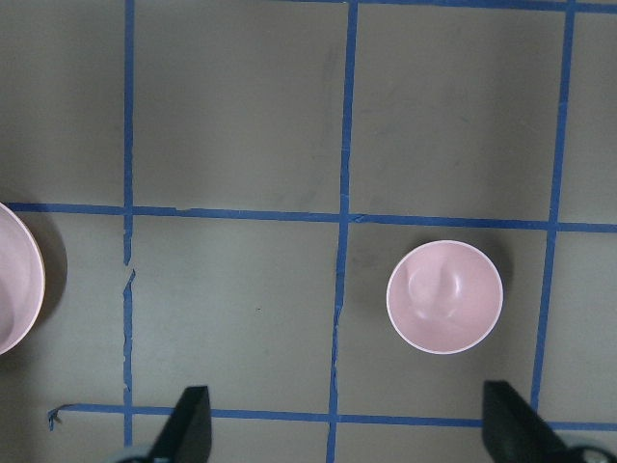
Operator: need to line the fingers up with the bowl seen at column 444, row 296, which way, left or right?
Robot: Right for the bowl seen at column 444, row 296.
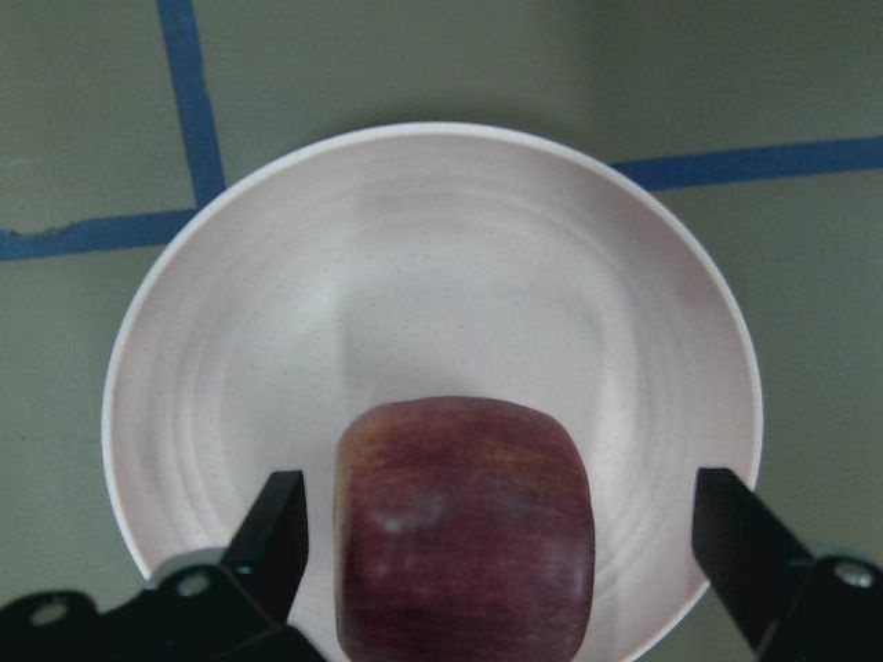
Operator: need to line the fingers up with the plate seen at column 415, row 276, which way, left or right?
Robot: Left for the plate seen at column 415, row 276.
